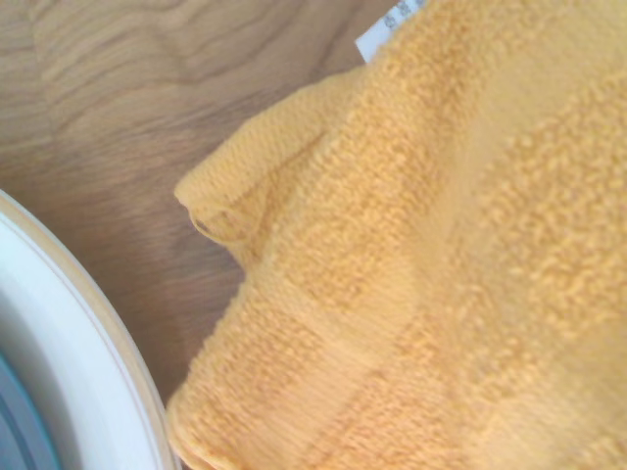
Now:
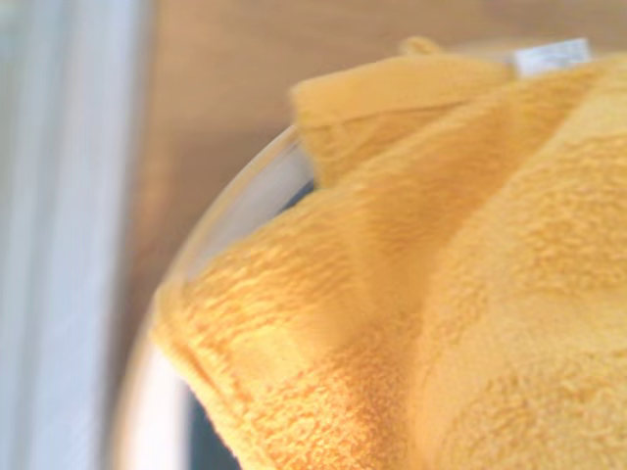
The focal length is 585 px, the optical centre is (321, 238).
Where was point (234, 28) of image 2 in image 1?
out of view
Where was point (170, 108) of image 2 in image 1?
out of view
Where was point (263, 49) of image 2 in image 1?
out of view
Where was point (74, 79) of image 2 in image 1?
out of view
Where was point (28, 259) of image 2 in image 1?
out of view
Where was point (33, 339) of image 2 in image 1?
out of view
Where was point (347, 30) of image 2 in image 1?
out of view
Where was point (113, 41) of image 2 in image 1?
out of view
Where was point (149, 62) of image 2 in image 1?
out of view
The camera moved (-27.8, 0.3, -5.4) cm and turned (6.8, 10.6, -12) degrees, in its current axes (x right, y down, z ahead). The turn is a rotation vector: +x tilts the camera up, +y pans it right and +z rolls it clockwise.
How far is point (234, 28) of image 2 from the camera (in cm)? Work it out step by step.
Same point in image 1: out of view, so can't triangulate
Depth ≈ 22.0 cm
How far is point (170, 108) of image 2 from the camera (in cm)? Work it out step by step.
Same point in image 1: out of view, so can't triangulate
Depth ≈ 21.5 cm
